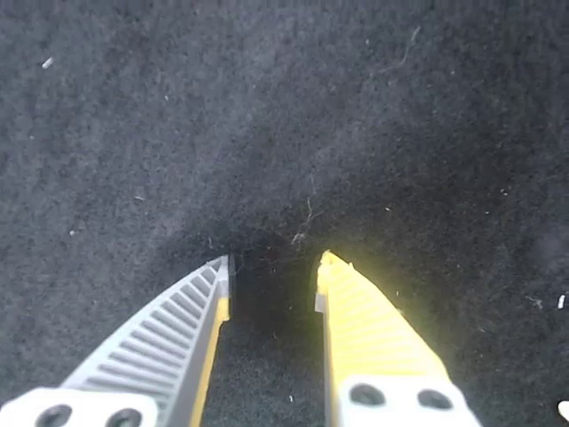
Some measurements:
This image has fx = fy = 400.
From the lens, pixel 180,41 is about 8.3 centimeters away.
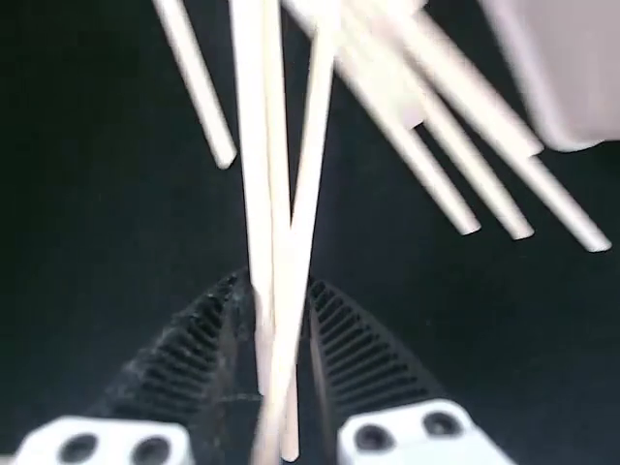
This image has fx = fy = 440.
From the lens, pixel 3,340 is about 15.9 centimeters away.
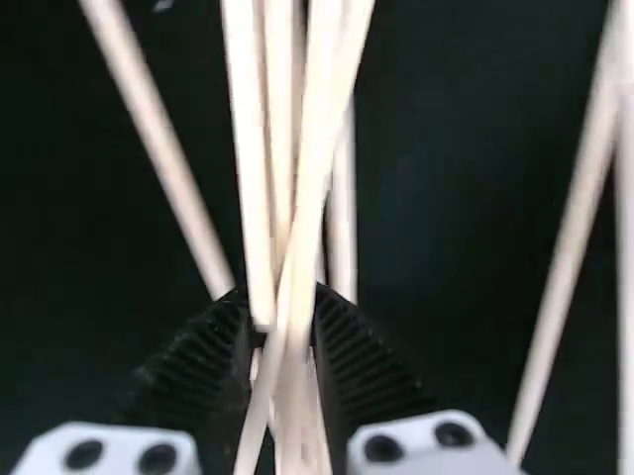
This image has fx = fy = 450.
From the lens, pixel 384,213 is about 12.0 centimeters away.
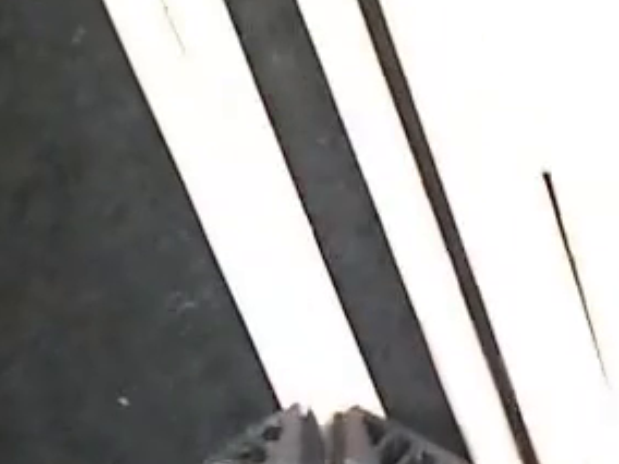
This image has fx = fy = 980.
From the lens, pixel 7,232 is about 11.6 centimeters away.
